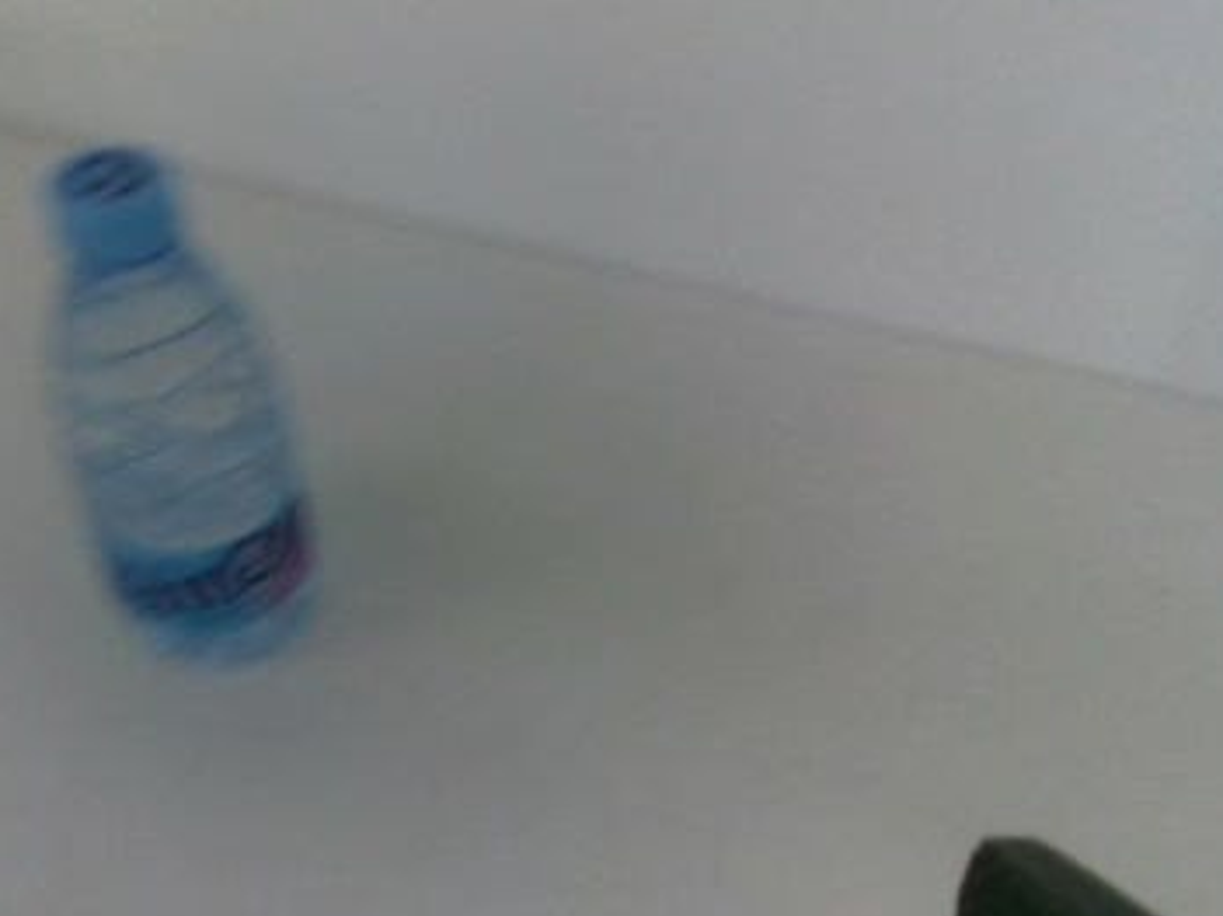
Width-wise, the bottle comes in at 63 millimeters.
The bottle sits 410 millimeters from the camera.
